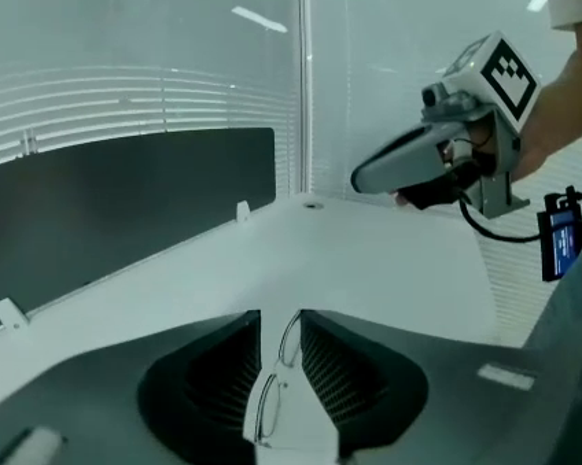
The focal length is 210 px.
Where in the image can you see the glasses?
[279, 365]

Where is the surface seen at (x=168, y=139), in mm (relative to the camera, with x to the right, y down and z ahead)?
(-238, -178, 337)

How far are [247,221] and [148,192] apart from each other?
0.906 feet

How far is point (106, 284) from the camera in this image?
1.003ft

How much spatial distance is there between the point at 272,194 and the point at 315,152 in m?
0.277

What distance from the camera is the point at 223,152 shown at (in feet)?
1.490

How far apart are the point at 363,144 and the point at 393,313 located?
578 mm

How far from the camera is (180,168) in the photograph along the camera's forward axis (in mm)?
378

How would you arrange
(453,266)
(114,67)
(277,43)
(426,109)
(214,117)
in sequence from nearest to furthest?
(426,109), (114,67), (453,266), (214,117), (277,43)

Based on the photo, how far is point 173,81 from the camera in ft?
1.093

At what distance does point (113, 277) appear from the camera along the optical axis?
320 millimetres

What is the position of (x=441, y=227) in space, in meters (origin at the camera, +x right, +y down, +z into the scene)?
(0.431, -0.008, 0.525)

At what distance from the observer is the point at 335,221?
0.571 metres

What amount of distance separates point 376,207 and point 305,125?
407mm

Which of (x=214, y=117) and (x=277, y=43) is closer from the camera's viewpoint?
(x=214, y=117)

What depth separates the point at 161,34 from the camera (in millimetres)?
267

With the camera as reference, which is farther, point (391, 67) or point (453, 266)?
point (391, 67)

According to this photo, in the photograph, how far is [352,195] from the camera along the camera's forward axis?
752 mm
